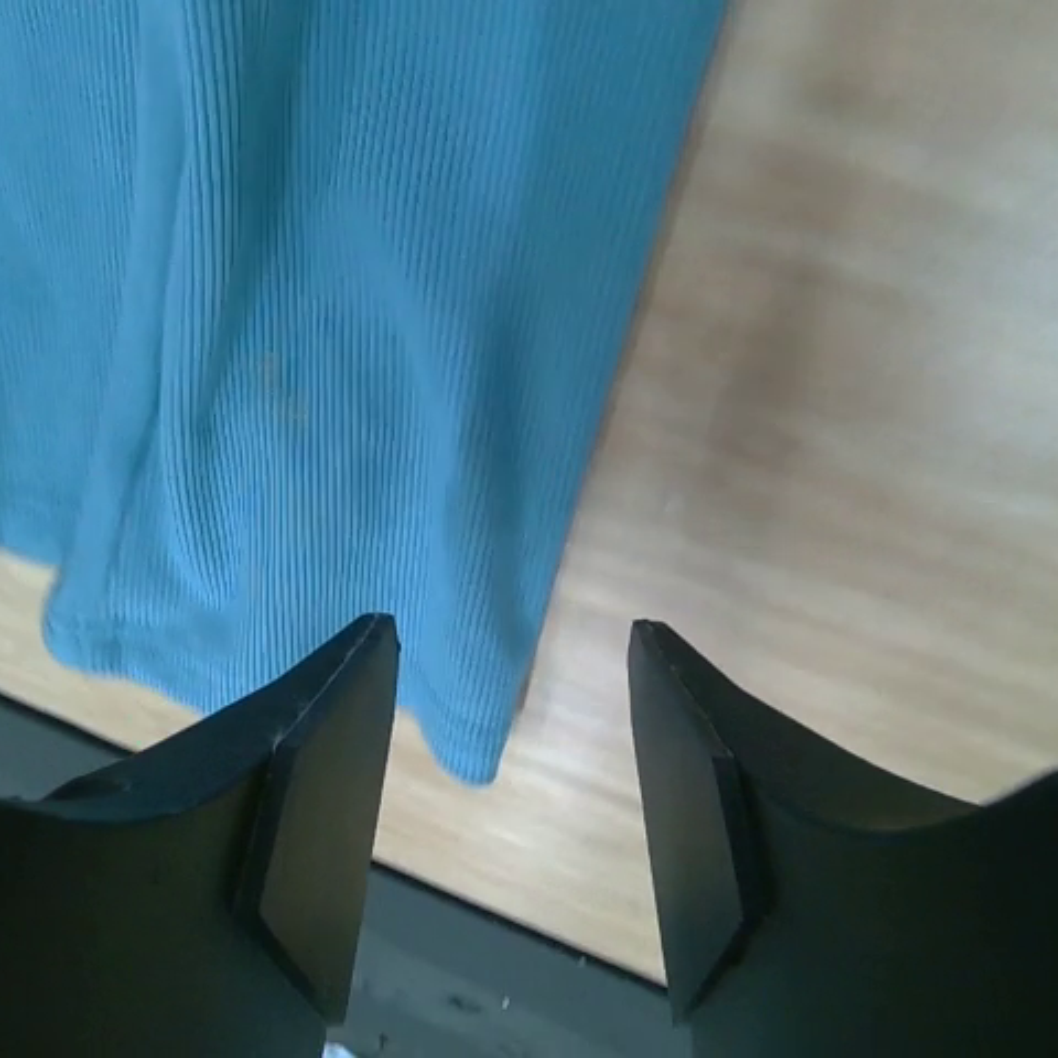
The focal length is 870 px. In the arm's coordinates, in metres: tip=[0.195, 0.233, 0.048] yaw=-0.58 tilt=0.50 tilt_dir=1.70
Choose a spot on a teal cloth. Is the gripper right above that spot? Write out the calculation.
Teal cloth: at (263, 281)
Going straight down, the gripper lands at: (563, 545)
Gap right in the image ≈ -0.059 m
Gap up in the image ≈ 0.050 m
Image right, in the arm's axes = (cos(yaw), sin(yaw)) = (cos(-0.58), sin(-0.58)) = (0.836, -0.548)
Image up, in the arm's axes = (-sin(yaw), cos(yaw)) = (0.548, 0.836)
Move = gap right × image right + gap up × image up = -0.059 × (0.836, -0.548) + 0.050 × (0.548, 0.836) = (-0.022, 0.074) m
New position = tip + move = (0.195, 0.233) + (-0.022, 0.074) = (0.173, 0.307) m
Distance to move = √((-0.022)² + 0.074²) = 0.077 m
Lined up (within 0.02 m)? 0.077 ≥ 0.02, so no
